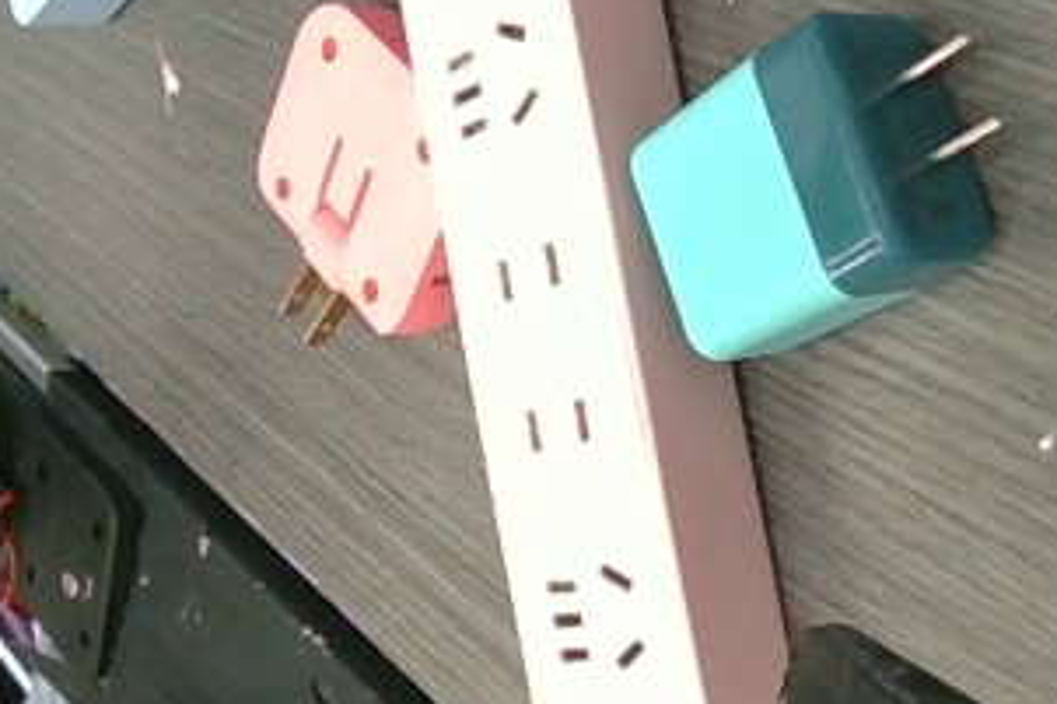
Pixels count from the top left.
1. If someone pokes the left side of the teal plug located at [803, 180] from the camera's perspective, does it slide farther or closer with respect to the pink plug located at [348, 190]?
farther
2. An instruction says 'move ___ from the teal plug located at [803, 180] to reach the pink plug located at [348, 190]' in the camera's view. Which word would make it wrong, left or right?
right
